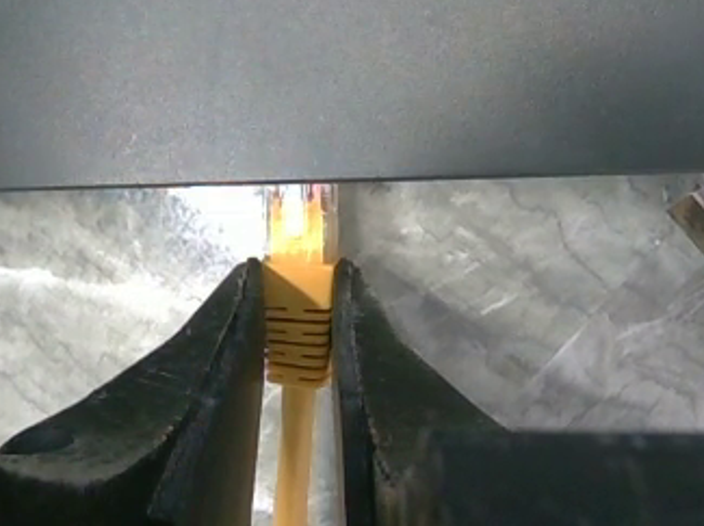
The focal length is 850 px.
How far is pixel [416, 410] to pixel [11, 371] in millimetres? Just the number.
124
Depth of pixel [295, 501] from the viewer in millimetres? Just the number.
154
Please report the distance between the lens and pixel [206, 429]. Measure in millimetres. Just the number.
81
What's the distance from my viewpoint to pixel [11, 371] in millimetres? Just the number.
181
